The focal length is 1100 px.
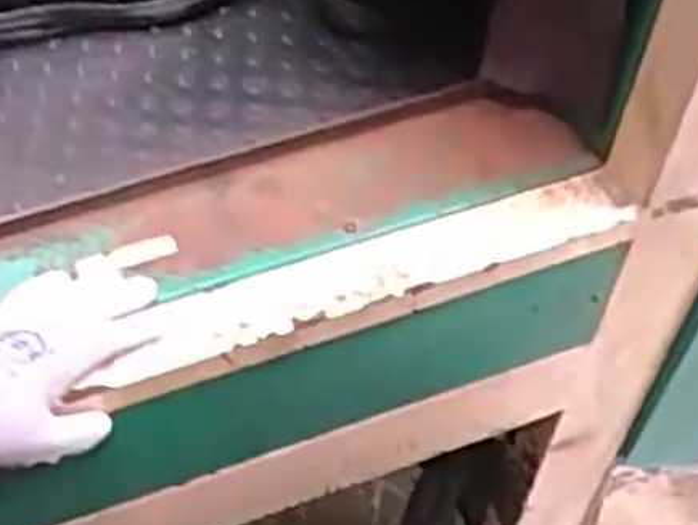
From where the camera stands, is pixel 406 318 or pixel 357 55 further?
pixel 357 55

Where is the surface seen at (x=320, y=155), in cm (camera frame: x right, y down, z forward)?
(-2.1, -7.9, 82.6)

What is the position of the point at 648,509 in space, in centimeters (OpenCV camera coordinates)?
(24.0, 20.0, 91.3)

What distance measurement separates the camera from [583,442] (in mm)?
1095

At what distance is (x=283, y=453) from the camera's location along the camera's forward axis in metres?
0.86

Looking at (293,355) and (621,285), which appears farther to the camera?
(621,285)

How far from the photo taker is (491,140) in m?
0.84

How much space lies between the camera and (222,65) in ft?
3.13

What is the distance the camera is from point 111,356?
27.27 inches

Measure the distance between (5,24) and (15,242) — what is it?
27.2 centimetres

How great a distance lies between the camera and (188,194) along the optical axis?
2.585ft

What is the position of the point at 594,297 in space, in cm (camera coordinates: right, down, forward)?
(18.9, 2.7, 88.3)

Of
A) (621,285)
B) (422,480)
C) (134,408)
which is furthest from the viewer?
(422,480)

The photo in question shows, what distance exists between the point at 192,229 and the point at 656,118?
0.33 meters

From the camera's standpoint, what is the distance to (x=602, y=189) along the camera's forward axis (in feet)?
2.71

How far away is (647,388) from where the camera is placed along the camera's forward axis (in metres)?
1.07

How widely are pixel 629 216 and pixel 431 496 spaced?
73.9 centimetres

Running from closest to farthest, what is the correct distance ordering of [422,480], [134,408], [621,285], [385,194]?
[134,408] → [385,194] → [621,285] → [422,480]

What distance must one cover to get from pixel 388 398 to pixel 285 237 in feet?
0.53

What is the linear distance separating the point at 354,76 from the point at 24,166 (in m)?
0.28

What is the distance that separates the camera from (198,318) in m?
0.72

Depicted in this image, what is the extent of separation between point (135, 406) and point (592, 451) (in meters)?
0.56

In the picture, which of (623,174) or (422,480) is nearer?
(623,174)
